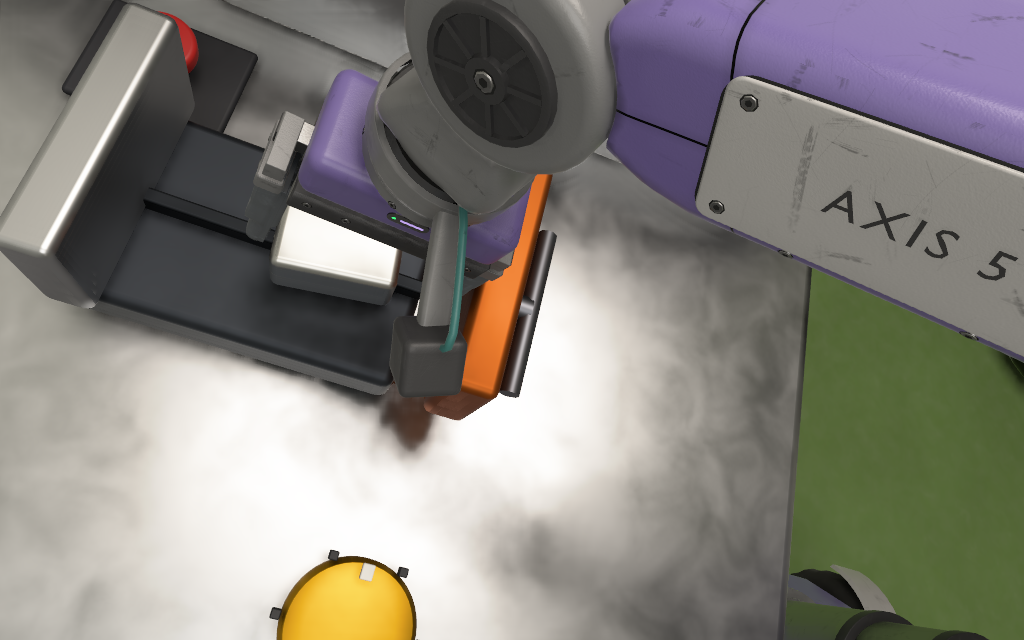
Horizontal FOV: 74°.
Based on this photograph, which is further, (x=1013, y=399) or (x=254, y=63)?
(x=1013, y=399)

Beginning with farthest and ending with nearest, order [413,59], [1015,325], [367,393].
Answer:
[367,393], [413,59], [1015,325]

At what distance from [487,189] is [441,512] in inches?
12.54

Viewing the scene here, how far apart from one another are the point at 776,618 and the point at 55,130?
59.1 cm

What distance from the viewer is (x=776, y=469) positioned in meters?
0.58

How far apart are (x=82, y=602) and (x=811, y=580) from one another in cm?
128.6

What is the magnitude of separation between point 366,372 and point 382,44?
10.78 inches

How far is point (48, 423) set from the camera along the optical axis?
1.398 ft

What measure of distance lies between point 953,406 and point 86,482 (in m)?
2.00

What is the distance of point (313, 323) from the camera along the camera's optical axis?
450 mm

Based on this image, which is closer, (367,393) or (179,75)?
(179,75)

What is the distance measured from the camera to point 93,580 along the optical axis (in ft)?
1.34

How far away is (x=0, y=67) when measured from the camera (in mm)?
479

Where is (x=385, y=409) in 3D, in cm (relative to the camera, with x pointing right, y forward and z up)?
(-9.2, 49.3, -6.5)

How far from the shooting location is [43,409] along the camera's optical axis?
427 millimetres

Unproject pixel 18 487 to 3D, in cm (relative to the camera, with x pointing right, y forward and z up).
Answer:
(-30.1, 41.2, -10.2)

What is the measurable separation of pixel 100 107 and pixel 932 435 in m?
1.95

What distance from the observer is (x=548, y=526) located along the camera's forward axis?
0.51m

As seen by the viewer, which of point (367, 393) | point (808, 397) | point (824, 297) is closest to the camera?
point (367, 393)

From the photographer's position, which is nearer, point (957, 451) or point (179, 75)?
point (179, 75)

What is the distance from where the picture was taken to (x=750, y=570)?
54.5 cm

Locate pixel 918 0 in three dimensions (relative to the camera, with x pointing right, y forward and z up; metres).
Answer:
(0.089, 0.147, 0.070)

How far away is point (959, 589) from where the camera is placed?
163.6cm
